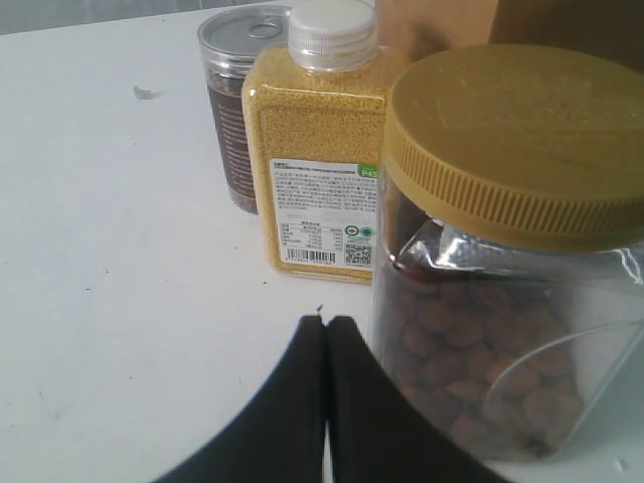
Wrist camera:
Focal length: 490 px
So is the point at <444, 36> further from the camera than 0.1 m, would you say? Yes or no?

Yes.

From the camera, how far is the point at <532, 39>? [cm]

23.6 cm.

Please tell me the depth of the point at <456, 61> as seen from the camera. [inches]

7.0 in.

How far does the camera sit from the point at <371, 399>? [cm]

8.0 cm.

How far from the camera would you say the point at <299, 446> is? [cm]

6.7 cm.

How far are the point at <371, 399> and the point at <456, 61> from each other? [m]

0.135 m.

